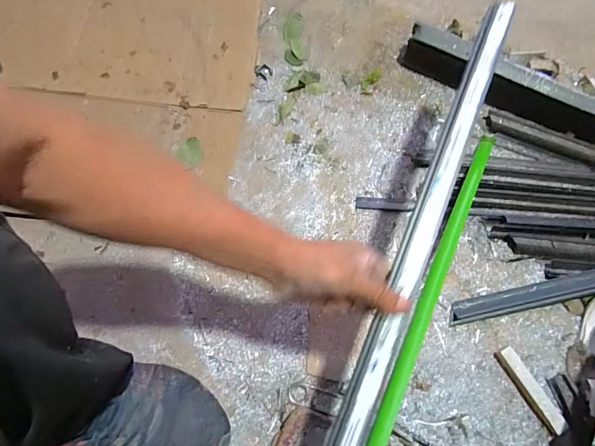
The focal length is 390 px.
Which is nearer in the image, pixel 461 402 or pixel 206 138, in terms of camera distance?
pixel 461 402

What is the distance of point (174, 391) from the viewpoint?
50.9 cm

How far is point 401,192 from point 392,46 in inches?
11.13

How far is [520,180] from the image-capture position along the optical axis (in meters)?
0.622

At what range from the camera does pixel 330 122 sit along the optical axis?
701 mm

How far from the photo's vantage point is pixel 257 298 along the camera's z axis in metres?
0.596

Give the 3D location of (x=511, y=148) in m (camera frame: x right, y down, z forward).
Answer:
(0.373, -0.129, 0.652)

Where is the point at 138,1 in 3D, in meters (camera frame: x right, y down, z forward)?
(-0.312, -0.439, 0.815)

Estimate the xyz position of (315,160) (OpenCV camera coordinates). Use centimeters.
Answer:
(3.3, -10.8, 67.7)

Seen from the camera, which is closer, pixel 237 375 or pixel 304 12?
pixel 237 375

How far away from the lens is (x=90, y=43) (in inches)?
31.47

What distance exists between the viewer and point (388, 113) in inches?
27.42

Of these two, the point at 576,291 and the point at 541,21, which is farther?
the point at 541,21

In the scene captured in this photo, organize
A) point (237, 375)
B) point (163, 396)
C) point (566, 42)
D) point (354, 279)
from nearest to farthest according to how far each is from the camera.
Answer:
point (354, 279)
point (163, 396)
point (237, 375)
point (566, 42)

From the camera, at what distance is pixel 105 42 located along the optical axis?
2.612 ft

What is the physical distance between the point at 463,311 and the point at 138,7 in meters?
0.826

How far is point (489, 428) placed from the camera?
0.509 m

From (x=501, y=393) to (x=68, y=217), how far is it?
22.34 inches

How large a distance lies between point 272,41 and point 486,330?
0.634 m

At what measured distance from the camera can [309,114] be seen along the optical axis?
2.328 feet

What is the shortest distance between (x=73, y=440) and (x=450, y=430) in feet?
1.485

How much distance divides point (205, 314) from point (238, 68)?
0.428 meters

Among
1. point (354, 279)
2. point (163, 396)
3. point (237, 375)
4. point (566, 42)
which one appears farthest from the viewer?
point (566, 42)
